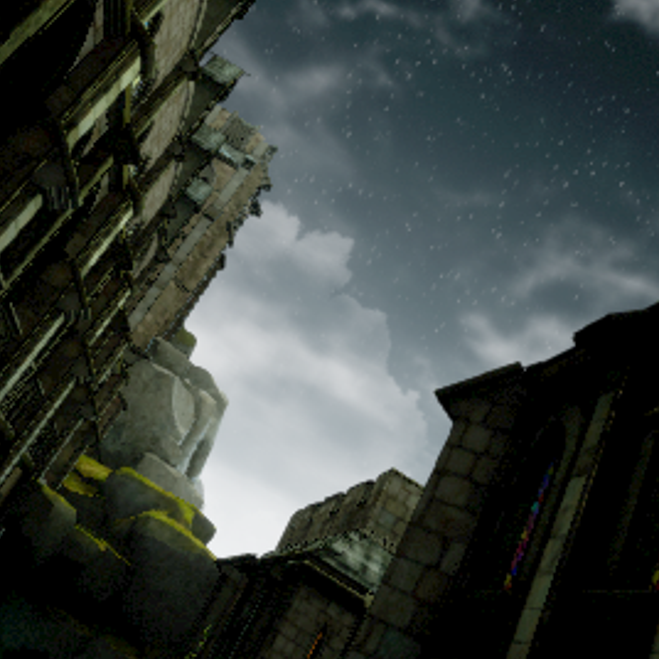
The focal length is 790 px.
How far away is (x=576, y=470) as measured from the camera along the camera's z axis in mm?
7381

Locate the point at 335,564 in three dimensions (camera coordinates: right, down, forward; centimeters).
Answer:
(12, 585, 2148)

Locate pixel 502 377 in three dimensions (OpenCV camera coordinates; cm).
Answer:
(212, 53, 992)

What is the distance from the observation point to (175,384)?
145 feet

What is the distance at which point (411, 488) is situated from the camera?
23.9 metres

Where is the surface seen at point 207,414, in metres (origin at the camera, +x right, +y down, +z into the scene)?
(-7.40, 4.76, 48.65)

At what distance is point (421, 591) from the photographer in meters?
8.93

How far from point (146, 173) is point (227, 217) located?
58.4 feet

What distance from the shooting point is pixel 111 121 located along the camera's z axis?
15181 millimetres

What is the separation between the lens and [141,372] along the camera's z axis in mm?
43277

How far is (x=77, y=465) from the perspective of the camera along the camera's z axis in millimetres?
37087

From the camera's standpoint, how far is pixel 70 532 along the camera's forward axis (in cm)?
2978

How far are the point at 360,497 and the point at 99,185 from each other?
13.7 metres

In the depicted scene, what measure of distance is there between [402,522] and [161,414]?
72.9 ft

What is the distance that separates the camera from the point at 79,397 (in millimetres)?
28432
